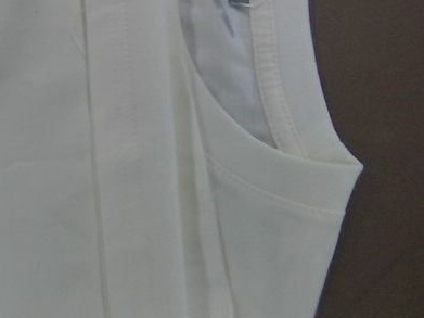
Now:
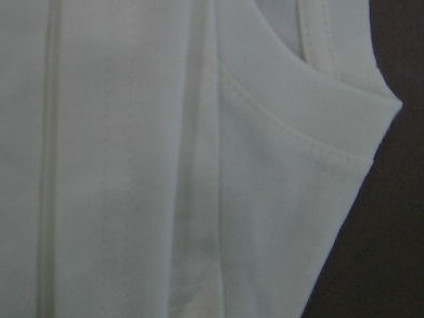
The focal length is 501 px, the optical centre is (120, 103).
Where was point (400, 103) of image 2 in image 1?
[361, 165]
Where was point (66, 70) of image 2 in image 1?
[108, 176]
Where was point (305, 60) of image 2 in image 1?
[275, 146]
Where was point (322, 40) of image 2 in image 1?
[286, 130]
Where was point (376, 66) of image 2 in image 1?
[339, 141]
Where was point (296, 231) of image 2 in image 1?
[290, 270]
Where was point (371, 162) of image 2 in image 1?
[343, 213]
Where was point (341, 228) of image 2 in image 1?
[331, 266]
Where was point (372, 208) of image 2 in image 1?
[359, 249]
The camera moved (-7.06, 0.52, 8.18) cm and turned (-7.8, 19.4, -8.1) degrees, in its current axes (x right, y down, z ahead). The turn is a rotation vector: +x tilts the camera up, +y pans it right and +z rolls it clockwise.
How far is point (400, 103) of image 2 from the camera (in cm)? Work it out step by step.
Match in image 1: (361, 165)
Lens distortion: small
Corrected for the turn = (361, 165) rotated by (7.8, -19.4, 8.1) degrees = (169, 112)
Disparity in x = 169 − 400 = -231 px
Pixels from centre = 169 − 120 = 49 px
Depth = (focal length × move right − pixels from centre × move ahead) / disparity = (501 × (-7.06) − 49 × 8.18) / (-231) = (-3537.06 − 400.82) / (-231) = -3937.88 / (-231) = 17.0 cm
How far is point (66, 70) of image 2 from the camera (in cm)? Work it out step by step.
Match in image 1: (108, 176)
Lens distortion: small
Corrected for the turn = (108, 176) rotated by (7.8, -19.4, 8.1) degrees = (-75, 94)
Disparity in x = -75 − 66 = -141 px
Pixels from centre = -75 − 120 = -195 px
Depth = (focal length × move right − pixels from centre × move ahead) / disparity = (501 × (-7.06) − (-195) × 8.18) / (-141) = (-3537.06 − (-1595.1)) / (-141) = -1941.96 / (-141) = 13.8 cm
